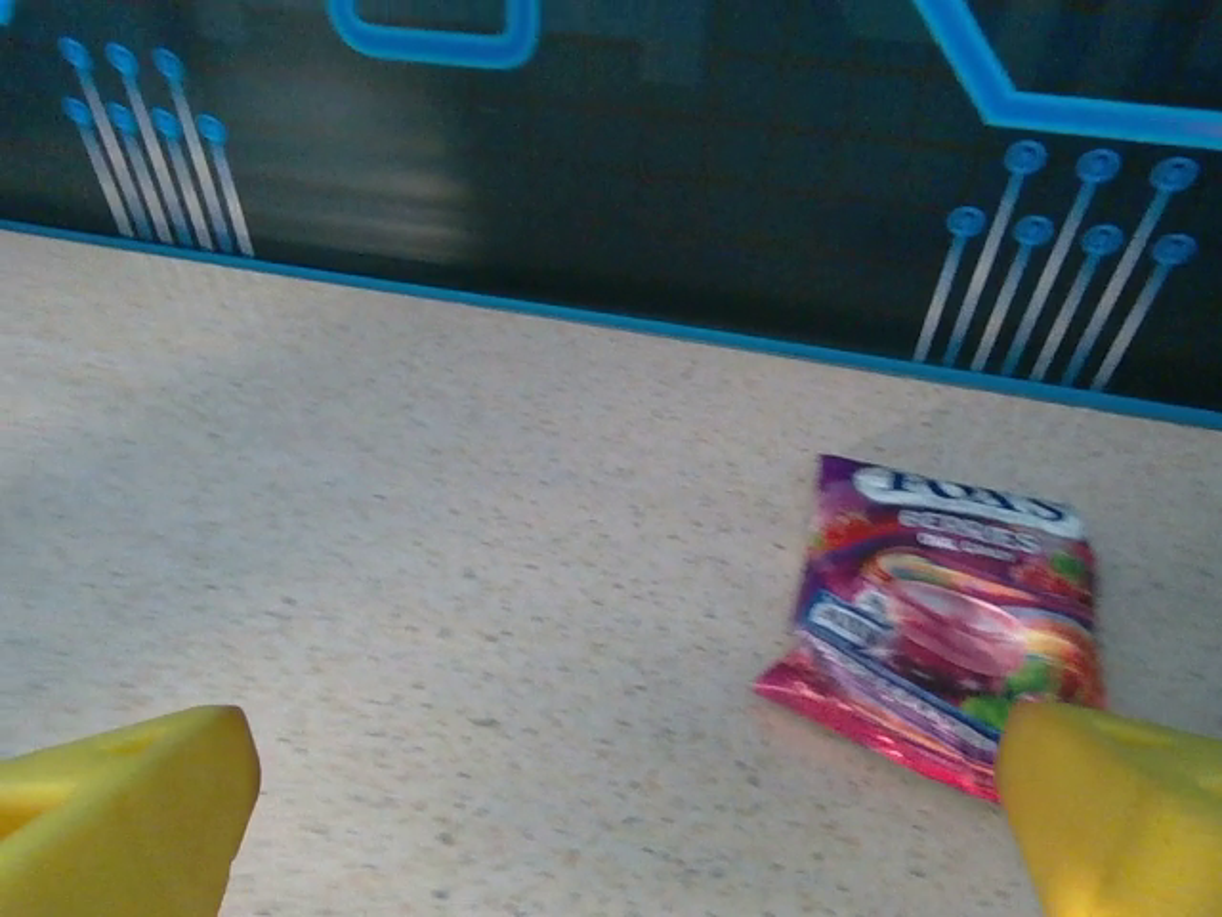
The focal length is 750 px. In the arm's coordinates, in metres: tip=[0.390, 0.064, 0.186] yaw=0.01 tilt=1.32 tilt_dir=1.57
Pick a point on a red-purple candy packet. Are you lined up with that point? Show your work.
Red-purple candy packet: pixel (936, 621)
Spot straight below the gripper: below the image
Error right in the image: about 0.127 m
Error up in the image: about 0.130 m
Image right, in the arm's axes = (cos(yaw), sin(yaw)) = (cos(0.01), sin(0.01)) = (1.000, 0.010)
Image up, in the arm's axes = (-sin(yaw), cos(yaw)) = (-0.010, 1.000)
Move = error right * image right + error up * image up = 0.127 * (1.000, 0.010) + 0.130 * (-0.010, 1.000) = (0.126, 0.131) m
New position = tip + move = (0.390, 0.064) + (0.126, 0.131) = (0.516, 0.195) m
Length of the move = sqrt(0.126^2 + 0.131^2) = 0.182 m
Lined up (within 0.02 m)? 0.182 >= 0.02, so no
